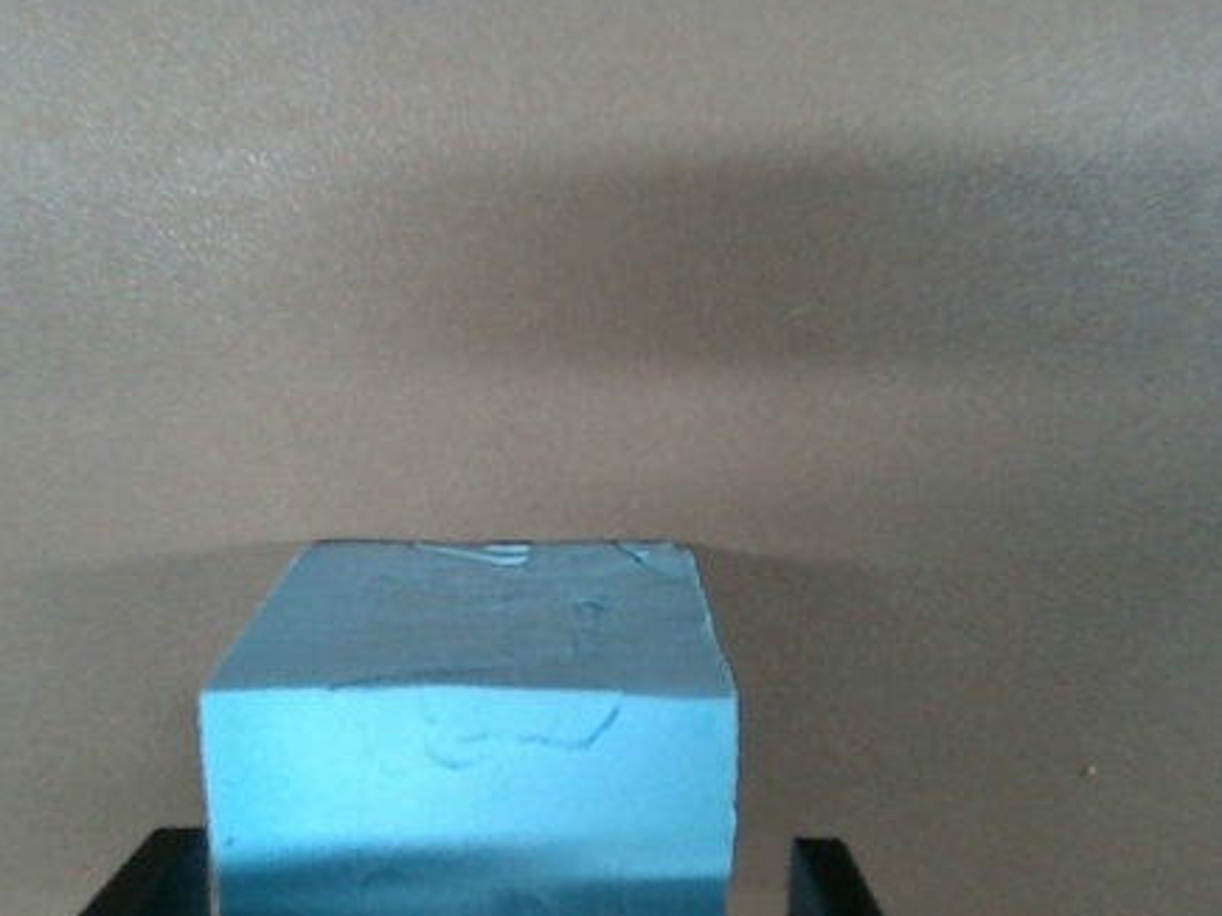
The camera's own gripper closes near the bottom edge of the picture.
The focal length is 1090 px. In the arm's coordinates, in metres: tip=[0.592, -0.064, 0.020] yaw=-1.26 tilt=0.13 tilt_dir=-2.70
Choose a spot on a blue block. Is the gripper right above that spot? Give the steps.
Blue block: pixel (470, 852)
Going straight down, the gripper lands at: (499, 909)
Gap right in the image ≈ 0.000 m
Gap up in the image ≈ 0.032 m
Image right, in the arm's axes = (cos(yaw), sin(yaw)) = (cos(-1.26), sin(-1.26)) = (0.306, -0.952)
Image up, in the arm's axes = (-sin(yaw), cos(yaw)) = (0.952, 0.306)
Move = gap right * image right + gap up * image up = 0.000 * (0.306, -0.952) + 0.032 * (0.952, 0.306) = (0.030, 0.010) m
New position = tip + move = (0.592, -0.064) + (0.030, 0.010) = (0.622, -0.054) m
Length of the move = sqrt(0.030^2 + 0.010^2) = 0.032 m
Lined up (within 0.02 m)? 0.032 >= 0.02, so no
